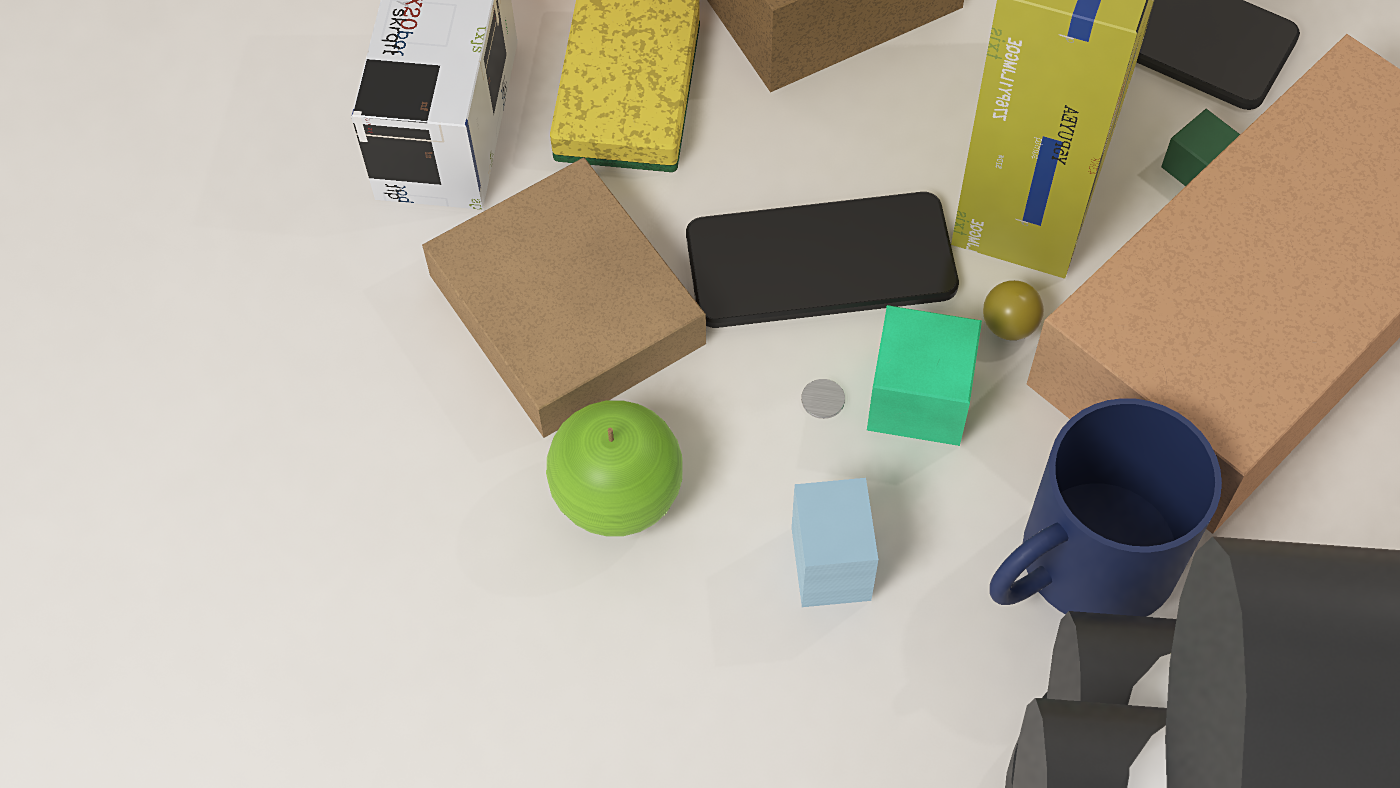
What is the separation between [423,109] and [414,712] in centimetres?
31.5

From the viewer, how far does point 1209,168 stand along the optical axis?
99.6 cm

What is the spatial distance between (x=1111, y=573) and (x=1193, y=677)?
334mm

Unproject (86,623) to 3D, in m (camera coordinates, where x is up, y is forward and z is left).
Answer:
(-0.115, 0.957, 0.307)

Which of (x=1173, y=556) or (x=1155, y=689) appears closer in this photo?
(x=1155, y=689)

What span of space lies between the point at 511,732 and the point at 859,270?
1.028 feet

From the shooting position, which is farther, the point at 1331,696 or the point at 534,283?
the point at 534,283

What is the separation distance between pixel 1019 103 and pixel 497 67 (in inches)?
12.09

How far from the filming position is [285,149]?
1.094 meters

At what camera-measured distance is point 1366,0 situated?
113.5cm

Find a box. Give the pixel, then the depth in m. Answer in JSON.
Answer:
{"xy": [434, 99], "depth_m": 1.011}

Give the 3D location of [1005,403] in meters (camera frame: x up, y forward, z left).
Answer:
(-0.005, 1.009, -0.161)

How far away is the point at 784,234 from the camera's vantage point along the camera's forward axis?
3.451 feet

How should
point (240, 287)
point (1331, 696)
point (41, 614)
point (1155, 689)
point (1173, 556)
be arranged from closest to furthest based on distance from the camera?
point (1331, 696) → point (1155, 689) → point (1173, 556) → point (41, 614) → point (240, 287)

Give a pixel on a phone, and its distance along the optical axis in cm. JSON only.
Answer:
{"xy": [821, 259], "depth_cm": 104.4}

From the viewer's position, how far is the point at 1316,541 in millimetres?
969

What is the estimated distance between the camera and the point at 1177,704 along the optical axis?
58.3 cm

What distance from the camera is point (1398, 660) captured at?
0.502 meters

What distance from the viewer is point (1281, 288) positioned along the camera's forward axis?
3.151 feet
